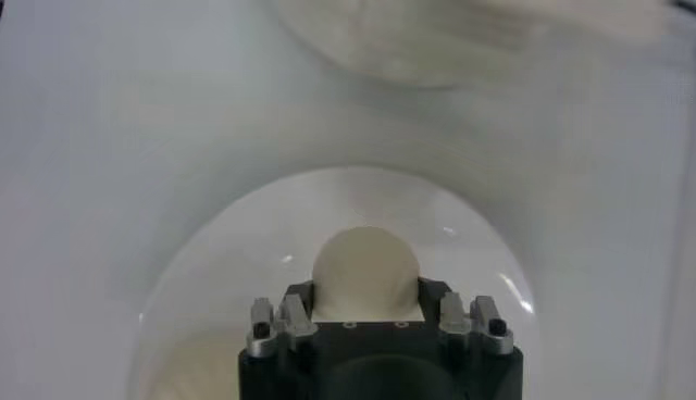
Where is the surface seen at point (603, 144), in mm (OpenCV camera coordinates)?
(235, -58, 331)

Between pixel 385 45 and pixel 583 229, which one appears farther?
pixel 583 229

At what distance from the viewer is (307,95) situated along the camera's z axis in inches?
11.00

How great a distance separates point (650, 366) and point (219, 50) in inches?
18.74

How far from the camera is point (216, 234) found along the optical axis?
246 mm

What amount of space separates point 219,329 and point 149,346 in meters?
0.046

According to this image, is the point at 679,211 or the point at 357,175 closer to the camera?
the point at 357,175

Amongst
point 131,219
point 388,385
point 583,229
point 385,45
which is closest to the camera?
point 388,385

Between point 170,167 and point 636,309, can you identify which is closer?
point 170,167

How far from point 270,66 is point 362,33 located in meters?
0.080

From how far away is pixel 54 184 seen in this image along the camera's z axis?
0.246 meters

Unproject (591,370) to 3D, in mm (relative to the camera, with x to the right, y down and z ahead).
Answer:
(221, 150, 326)

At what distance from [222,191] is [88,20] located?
152mm

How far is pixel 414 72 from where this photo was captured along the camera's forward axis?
0.973 ft

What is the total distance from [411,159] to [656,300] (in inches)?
10.99

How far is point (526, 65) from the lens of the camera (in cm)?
31.7

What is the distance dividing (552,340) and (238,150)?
0.315m

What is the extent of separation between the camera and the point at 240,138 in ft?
0.885

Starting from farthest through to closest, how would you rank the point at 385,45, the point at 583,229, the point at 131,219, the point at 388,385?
1. the point at 583,229
2. the point at 385,45
3. the point at 131,219
4. the point at 388,385

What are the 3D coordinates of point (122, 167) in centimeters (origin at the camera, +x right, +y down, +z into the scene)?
(-16.3, -2.8, 25.4)

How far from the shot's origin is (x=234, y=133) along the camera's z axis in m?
0.269

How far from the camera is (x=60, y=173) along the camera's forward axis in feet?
0.808

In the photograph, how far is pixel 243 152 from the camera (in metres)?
0.270
